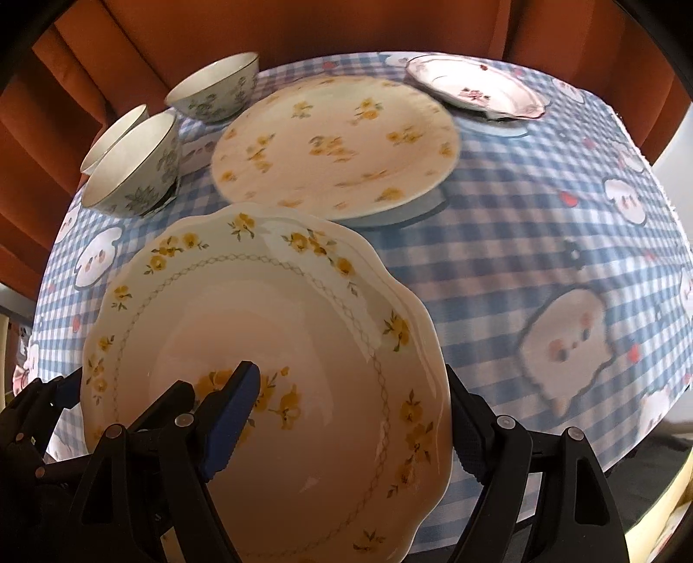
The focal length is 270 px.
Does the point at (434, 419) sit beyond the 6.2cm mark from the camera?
yes
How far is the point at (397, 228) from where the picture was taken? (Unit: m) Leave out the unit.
0.182
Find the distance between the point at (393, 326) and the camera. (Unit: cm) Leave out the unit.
10.2
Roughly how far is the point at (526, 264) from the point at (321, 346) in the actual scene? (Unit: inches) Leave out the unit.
6.2
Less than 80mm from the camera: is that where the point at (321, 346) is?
no
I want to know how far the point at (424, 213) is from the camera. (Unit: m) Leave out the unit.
0.184
